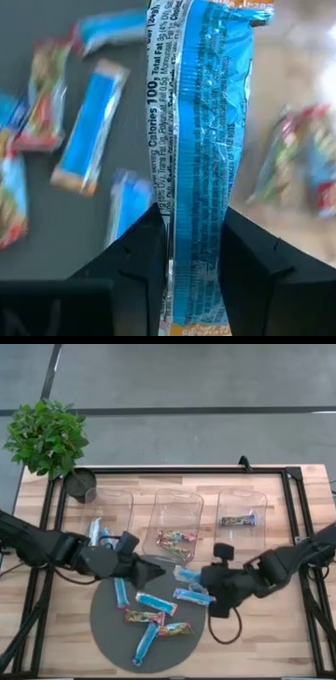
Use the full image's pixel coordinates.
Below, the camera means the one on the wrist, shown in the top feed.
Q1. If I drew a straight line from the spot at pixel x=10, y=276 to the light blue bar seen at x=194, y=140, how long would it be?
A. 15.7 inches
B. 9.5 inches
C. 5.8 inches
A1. B. 9.5 inches

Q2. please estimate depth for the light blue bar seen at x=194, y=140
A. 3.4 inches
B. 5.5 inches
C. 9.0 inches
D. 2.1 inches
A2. A. 3.4 inches

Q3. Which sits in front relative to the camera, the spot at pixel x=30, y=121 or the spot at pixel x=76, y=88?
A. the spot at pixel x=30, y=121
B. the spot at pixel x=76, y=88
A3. A. the spot at pixel x=30, y=121

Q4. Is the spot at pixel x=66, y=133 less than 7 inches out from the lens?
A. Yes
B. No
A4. B. No

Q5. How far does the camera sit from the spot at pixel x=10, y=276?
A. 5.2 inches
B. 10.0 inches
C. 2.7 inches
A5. B. 10.0 inches

